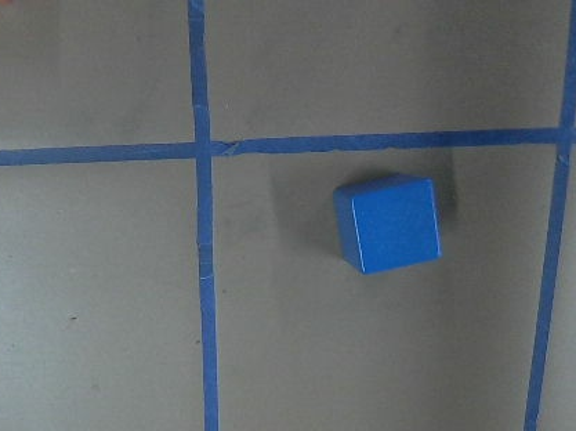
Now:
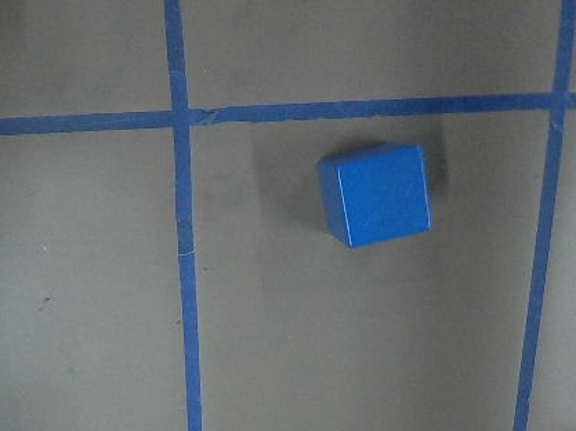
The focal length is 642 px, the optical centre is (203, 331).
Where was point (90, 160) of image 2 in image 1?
[117, 188]
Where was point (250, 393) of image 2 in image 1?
[266, 410]
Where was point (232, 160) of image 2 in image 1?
[252, 189]
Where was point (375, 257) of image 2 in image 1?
[387, 282]
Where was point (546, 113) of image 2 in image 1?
[553, 147]
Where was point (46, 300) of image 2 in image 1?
[72, 319]
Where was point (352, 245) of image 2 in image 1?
[365, 271]
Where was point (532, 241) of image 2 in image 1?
[540, 268]
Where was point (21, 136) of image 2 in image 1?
[53, 165]
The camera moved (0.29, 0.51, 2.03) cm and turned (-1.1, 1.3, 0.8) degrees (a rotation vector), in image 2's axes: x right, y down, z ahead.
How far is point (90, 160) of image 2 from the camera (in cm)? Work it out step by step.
Match in image 1: (117, 188)
Lens distortion: small
Without the rotation = (117, 188) rotated by (1.1, -1.3, -0.8) degrees = (100, 176)
Shift in y = 176 - 160 = 16 px
Pixels from centre = 176 - 331 = -155 px
Depth = (focal length × move down - pixels from centre × move ahead) / shift = (642 × 0.51 - (-155) × 2.03) / 16 = (327.42 - (-314.65)) / 16 = 642.07 / 16 = 40.1 cm
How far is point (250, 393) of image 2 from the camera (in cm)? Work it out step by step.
Match in image 1: (266, 410)
Lens distortion: small
Without the rotation = (266, 410) rotated by (1.1, -1.3, -0.8) degrees = (252, 397)
Shift in y = 397 - 393 = 4 px, too small to triangulate
Estimated depth ≈ 45.1 cm
